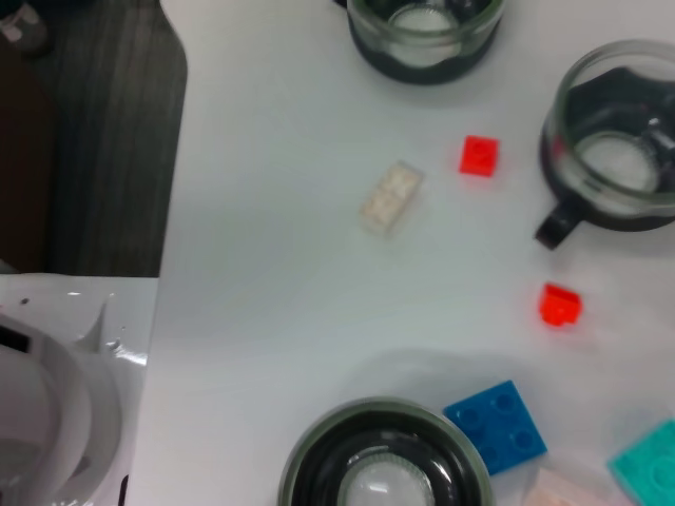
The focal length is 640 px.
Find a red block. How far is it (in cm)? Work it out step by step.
Pixel: (481, 150)
Opposite edges: (477, 174), (482, 137)
Span in pixels = √((482 − 477)² + (174 − 137)²) = 37 px
True span ≈ 1.8 cm
Depth = focal length × true span / span in pixels = 640 × 1.8 / 37 = 31.1 cm
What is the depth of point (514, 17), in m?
0.350
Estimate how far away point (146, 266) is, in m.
1.095
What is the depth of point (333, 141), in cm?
33.2
